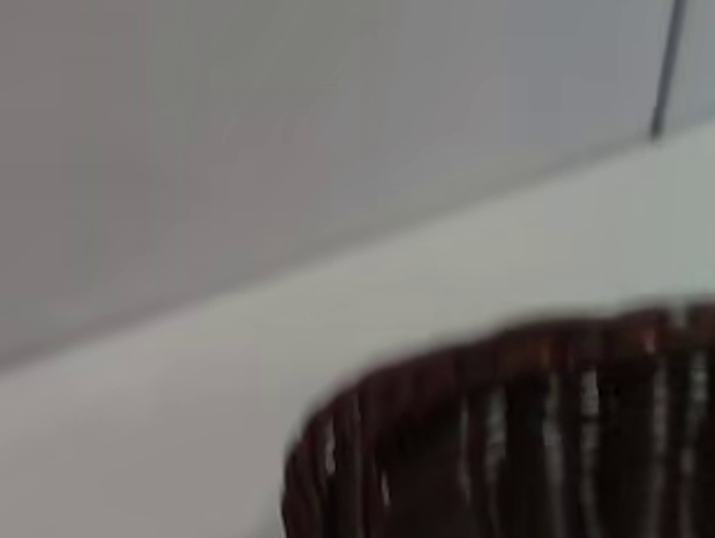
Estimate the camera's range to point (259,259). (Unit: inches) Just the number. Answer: 22.2
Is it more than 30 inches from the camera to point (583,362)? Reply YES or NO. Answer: NO
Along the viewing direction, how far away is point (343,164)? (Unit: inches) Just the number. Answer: 21.5
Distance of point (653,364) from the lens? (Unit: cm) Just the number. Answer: 45.1
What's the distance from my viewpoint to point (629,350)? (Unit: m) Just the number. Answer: 0.449
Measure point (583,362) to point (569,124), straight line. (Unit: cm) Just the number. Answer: 16.6
